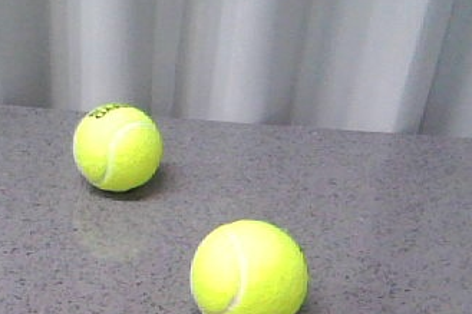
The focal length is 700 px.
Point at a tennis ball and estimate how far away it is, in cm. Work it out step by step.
Pixel: (248, 268)
Endpoints: (190, 277), (307, 277)
Size in pixels = 307 - 190 = 117 px
Real size ≈ 6.5 cm
Depth = focal length × real size / size in pixels = 700 × 6.5 / 117 = 38.9 cm
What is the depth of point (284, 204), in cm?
54.6
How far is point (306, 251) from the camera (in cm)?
49.1
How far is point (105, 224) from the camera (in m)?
0.509
